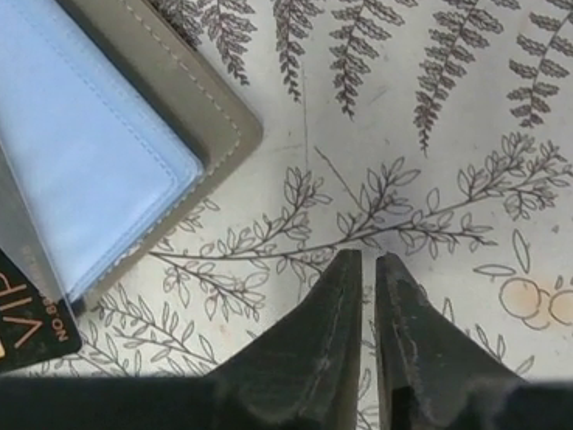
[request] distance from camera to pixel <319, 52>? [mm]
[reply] 146 mm
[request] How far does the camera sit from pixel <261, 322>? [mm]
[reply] 166 mm
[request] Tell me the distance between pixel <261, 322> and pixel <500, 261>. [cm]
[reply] 5.9 cm
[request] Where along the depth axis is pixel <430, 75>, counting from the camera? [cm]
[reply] 13.9 cm
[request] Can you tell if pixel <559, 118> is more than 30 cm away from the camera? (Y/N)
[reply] N
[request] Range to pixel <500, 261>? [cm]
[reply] 14.4 cm
